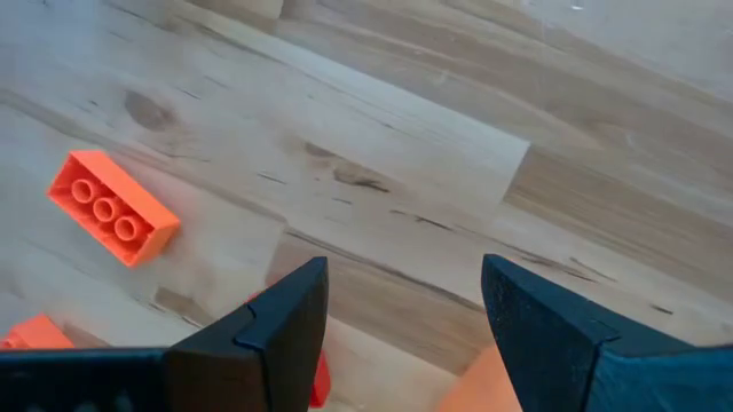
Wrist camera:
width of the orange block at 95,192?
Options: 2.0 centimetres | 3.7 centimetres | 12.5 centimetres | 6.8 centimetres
3.7 centimetres
